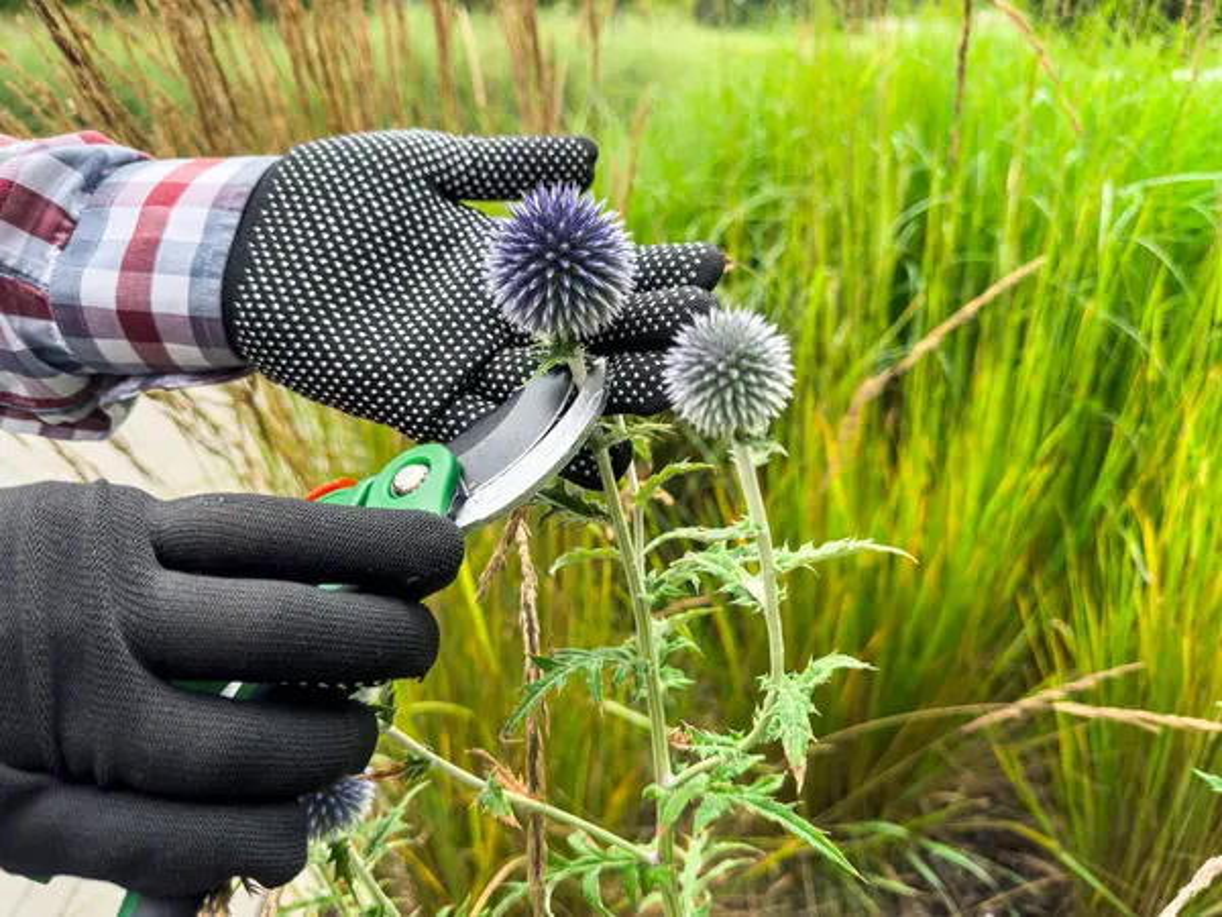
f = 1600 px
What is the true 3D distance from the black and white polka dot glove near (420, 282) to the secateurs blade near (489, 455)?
Looks like 13.4 cm.
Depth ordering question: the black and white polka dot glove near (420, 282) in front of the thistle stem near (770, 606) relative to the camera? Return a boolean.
False
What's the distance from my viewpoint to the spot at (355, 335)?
62.7 cm from the camera.
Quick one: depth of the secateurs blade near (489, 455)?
54.3 cm, roughly.
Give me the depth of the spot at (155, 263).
The camera is 66.6 cm from the spot at (155, 263).
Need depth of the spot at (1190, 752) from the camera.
About 72.8 cm from the camera.
